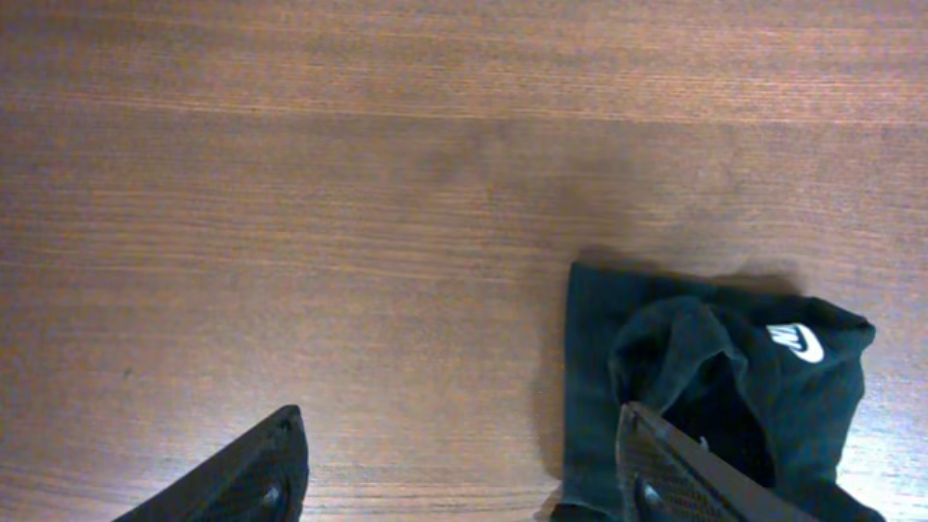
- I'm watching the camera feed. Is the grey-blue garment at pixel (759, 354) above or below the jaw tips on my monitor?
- Above.
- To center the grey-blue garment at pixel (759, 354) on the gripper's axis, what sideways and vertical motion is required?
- Right by 16.2 centimeters, down by 8.7 centimeters.
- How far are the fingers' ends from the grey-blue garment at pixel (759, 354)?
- 23.0 centimeters.
